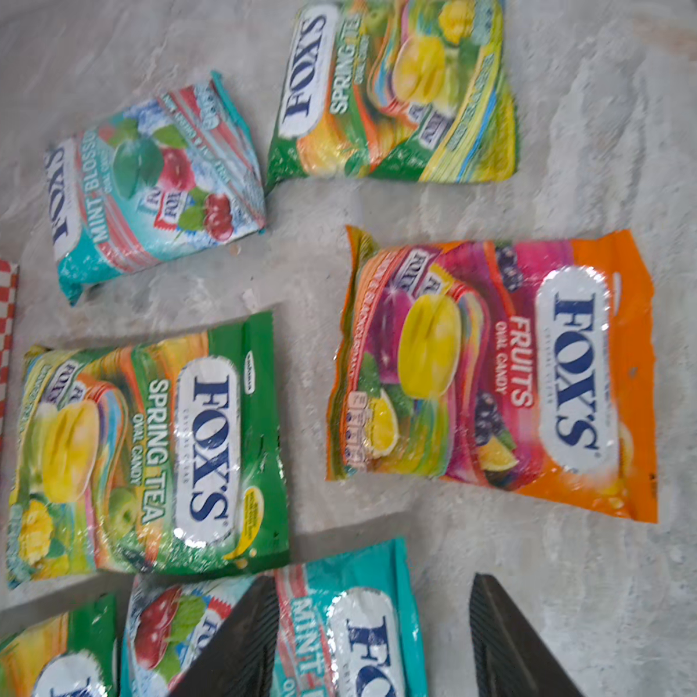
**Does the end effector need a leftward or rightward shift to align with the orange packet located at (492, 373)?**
right

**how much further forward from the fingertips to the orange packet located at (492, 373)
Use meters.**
0.116 meters

